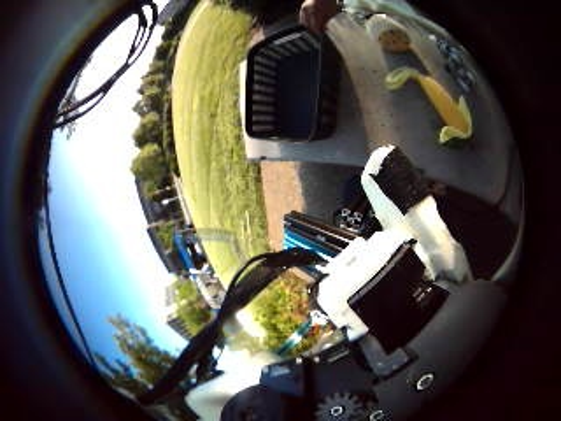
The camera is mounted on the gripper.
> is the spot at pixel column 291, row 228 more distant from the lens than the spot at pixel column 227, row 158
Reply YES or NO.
NO
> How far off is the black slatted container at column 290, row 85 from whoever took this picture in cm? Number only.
38
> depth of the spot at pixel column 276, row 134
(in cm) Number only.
49
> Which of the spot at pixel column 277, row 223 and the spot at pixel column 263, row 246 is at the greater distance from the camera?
spot at pixel column 263, row 246
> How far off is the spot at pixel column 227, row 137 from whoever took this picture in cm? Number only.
186
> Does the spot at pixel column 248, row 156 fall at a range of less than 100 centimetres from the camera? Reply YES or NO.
YES
